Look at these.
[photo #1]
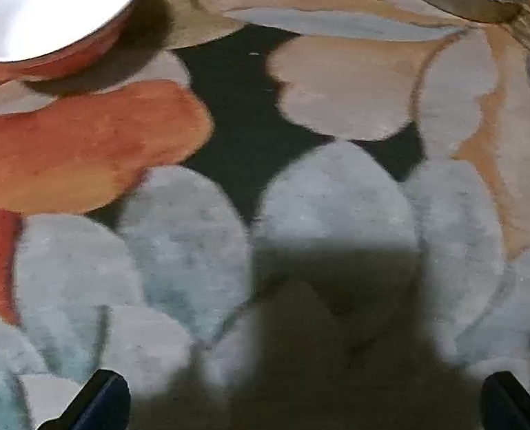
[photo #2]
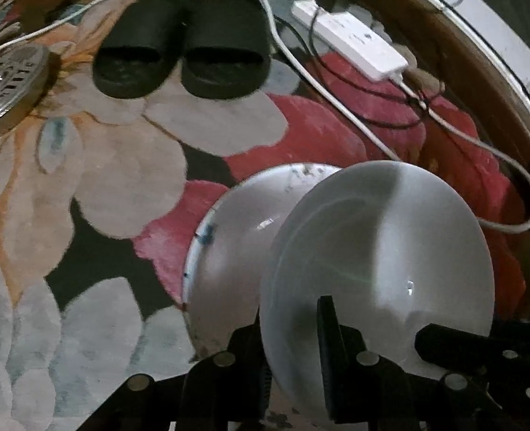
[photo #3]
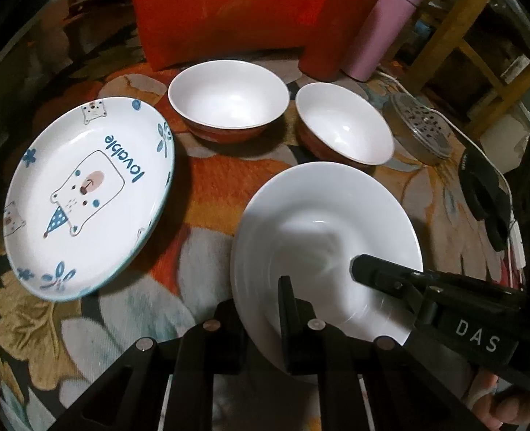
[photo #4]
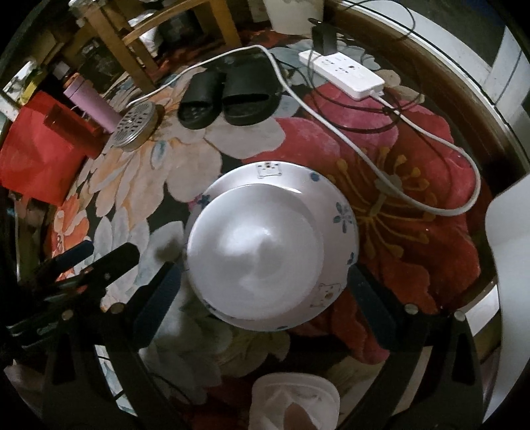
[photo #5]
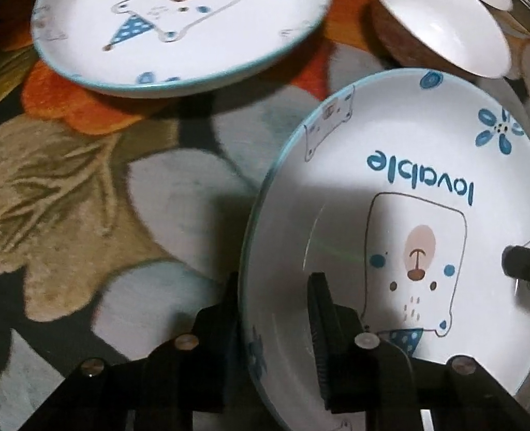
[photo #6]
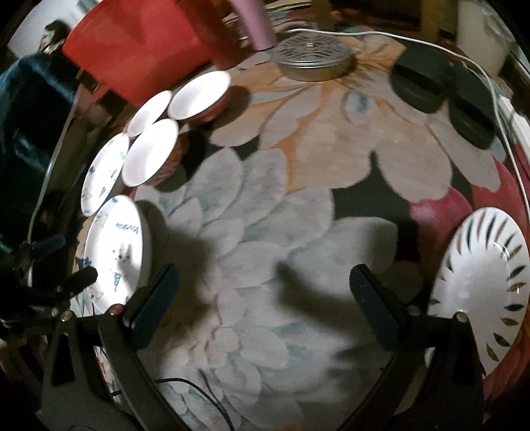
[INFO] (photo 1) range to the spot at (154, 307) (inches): 7.3
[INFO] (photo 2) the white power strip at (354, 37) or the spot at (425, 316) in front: spot at (425, 316)
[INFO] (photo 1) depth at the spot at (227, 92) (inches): 9.1
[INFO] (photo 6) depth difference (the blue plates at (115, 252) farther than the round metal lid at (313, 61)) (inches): 1.4
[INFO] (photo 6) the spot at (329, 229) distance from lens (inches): 7.6
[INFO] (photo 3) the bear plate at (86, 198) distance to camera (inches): 5.9
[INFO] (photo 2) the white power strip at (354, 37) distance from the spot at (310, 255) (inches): 14.2
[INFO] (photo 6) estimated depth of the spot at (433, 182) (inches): 6.7
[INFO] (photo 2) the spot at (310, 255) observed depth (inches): 5.0
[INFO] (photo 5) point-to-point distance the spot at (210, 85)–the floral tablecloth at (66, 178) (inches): 3.6
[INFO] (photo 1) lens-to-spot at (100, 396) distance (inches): 3.7
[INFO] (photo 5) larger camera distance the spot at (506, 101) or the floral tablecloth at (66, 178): spot at (506, 101)
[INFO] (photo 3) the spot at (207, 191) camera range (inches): 7.3
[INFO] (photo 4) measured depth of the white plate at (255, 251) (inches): 6.8
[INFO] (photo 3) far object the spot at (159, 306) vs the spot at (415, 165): spot at (415, 165)
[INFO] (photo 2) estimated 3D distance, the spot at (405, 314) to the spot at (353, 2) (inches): 23.1
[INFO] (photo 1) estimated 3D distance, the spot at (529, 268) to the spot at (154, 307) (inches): 8.0
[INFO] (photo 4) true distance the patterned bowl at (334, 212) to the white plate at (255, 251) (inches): 4.0
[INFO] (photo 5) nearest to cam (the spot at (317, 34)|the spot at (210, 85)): spot at (210, 85)
